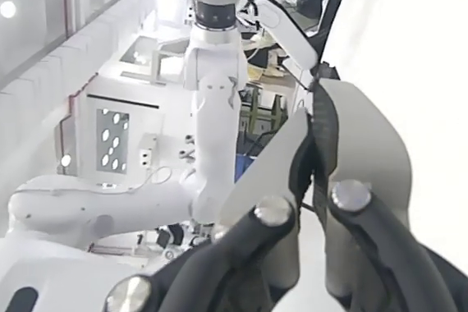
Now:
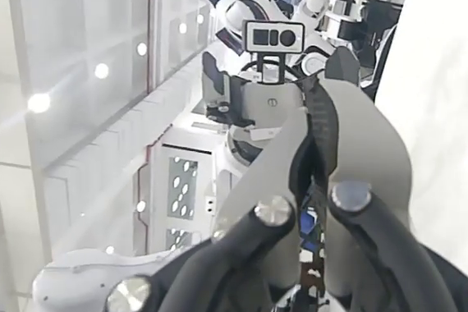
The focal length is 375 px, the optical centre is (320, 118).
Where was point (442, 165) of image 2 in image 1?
[393, 83]
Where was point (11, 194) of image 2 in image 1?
out of view
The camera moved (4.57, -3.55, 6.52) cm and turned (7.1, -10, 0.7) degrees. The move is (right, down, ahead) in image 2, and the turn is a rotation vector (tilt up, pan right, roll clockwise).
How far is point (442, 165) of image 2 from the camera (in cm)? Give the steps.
Match in image 1: (393, 83)
Lens distortion: small
Without the rotation = (393, 83) rotated by (-7.1, 10, -0.7) degrees = (464, 128)
Disparity in y = 128 - 165 = -37 px
Pixels from centre = 128 - 118 = 10 px
Depth = (focal length × move down - pixels from centre × move ahead) / disparity = (375 × (-3.55) - 10 × 6.52) / (-37) = (-1331.25 - 65.2) / (-37) = -1396.45 / (-37) = 37.7 cm
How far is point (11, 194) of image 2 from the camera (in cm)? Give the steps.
Match in image 1: out of view, so can't triangulate
Depth by eye ≈ 357.2 cm
